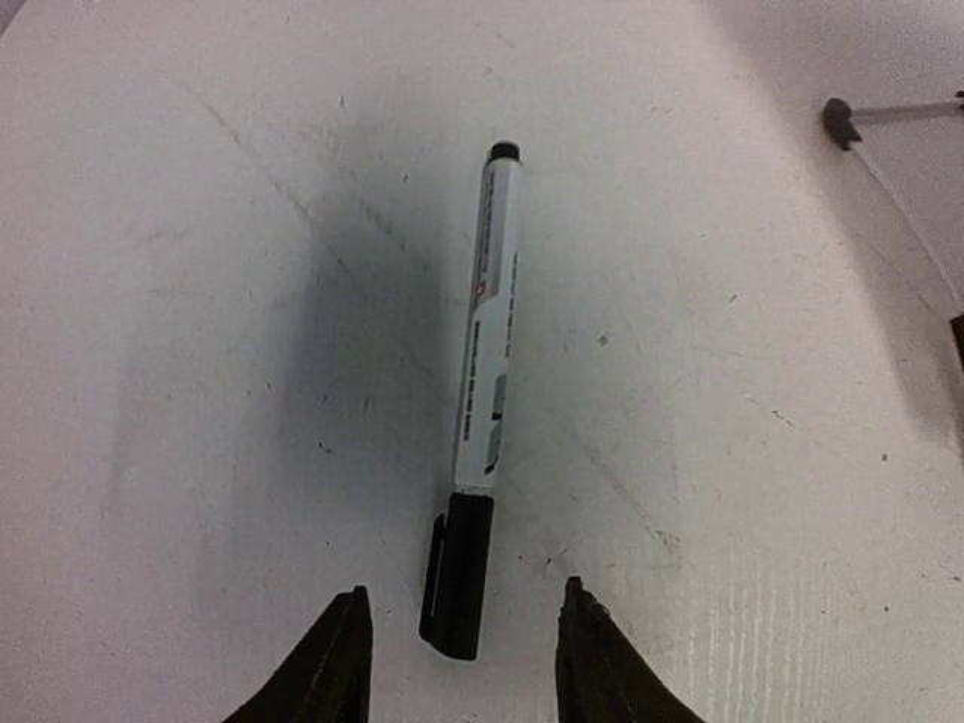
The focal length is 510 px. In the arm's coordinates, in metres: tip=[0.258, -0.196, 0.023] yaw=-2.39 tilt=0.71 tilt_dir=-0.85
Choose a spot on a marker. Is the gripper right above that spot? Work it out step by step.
Marker: pixel (449, 625)
Spot straight below the gripper: (468, 590)
Error right in the picture: about -0.005 m
Error up in the picture: about -0.009 m
Picture right, in the arm's axes = (cos(yaw), sin(yaw)) = (cos(-2.39), sin(-2.39)) = (-0.731, -0.683)
Picture up, in the arm's axes = (-sin(yaw), cos(yaw)) = (0.683, -0.731)
Move = error right * picture right + error up * picture up = -0.005 * (-0.731, -0.683) + (-0.009) * (0.683, -0.731) = (-0.002, 0.010) m
Target = tip + move = (0.258, -0.196) + (-0.002, 0.010) = (0.256, -0.186) m
Distance to move = sqrt((-0.002)^2 + 0.010^2) = 0.010 m
Lined up (within 0.02 m)? 0.010 < 0.02, so yes
